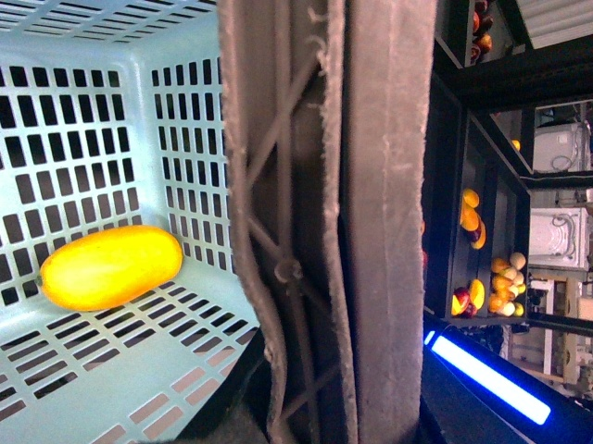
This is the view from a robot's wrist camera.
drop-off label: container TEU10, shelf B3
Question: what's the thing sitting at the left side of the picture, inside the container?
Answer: a yellow mango

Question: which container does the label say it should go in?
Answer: TEU10

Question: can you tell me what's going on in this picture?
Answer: a gripper's dark strip with grey edges hangs over a pale slatted basket holding one yellow fruit, with black bins of more fruit off to the right.

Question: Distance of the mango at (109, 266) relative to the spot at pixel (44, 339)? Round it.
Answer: From the spot at pixel (44, 339) to the mango at (109, 266) it is 7 centimetres.

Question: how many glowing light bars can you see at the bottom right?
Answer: one

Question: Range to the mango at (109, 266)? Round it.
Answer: From where the picture was taken, the mango at (109, 266) is about 28 centimetres away.

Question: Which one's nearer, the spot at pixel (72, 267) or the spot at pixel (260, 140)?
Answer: Between the spot at pixel (72, 267) and the spot at pixel (260, 140), the one more in the foreground is the spot at pixel (260, 140).

